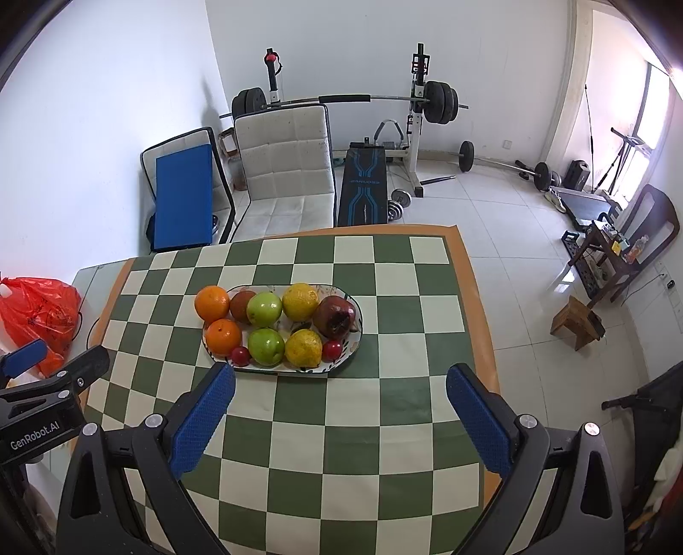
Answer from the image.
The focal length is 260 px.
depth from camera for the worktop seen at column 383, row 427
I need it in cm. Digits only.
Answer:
34.7
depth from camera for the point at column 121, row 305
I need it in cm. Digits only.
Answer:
49.6
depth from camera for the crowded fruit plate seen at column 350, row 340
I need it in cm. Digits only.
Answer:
41.0
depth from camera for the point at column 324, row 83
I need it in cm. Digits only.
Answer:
155.2
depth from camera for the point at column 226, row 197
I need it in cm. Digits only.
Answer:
111.2
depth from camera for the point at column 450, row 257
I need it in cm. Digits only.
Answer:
51.6
